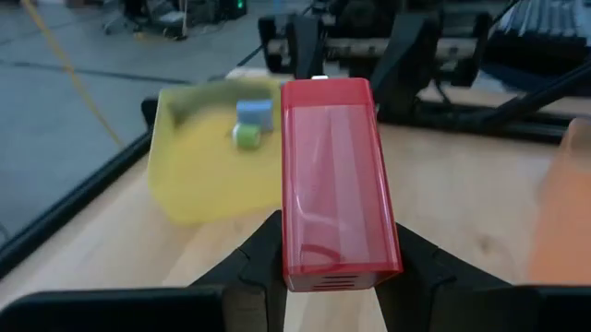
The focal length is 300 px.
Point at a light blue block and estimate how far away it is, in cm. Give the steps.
Position in the image: (253, 110)
Endpoints: (237, 115), (271, 115)
Size in pixels = 271 − 237 = 34 px
Actual size ≈ 5.2 cm
Distance from the camera = focal length × actual size ÷ size in pixels = 300 × 5.2 ÷ 34 = 45.9 cm
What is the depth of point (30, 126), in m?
2.218
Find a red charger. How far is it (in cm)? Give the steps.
Position in the image: (342, 252)
Endpoints: (282, 186), (387, 182)
Size in pixels = √((387 − 282)² + (186 − 182)²) = 105 px
Actual size ≈ 2.6 cm
Distance from the camera = focal length × actual size ÷ size in pixels = 300 × 2.6 ÷ 105 = 7.4 cm
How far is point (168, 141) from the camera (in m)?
0.437
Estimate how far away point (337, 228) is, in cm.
7.0
